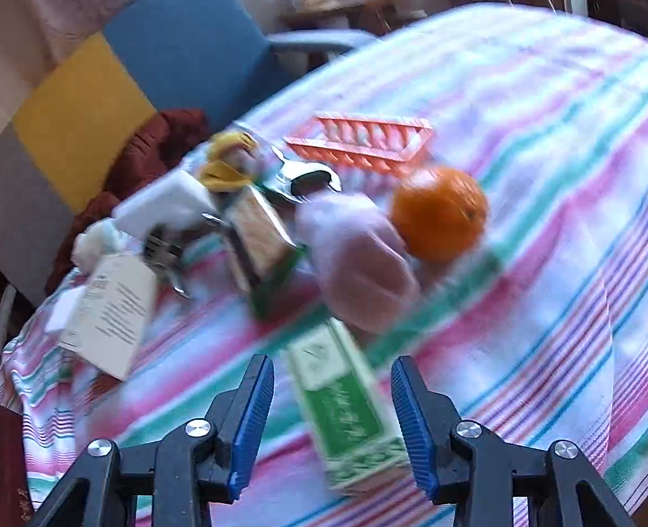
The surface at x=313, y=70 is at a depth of 117.3cm.
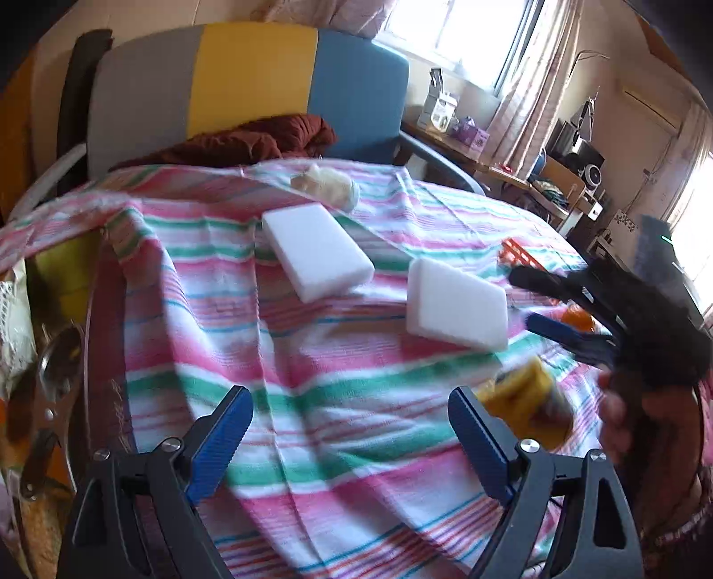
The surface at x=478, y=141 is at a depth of 109.1cm.
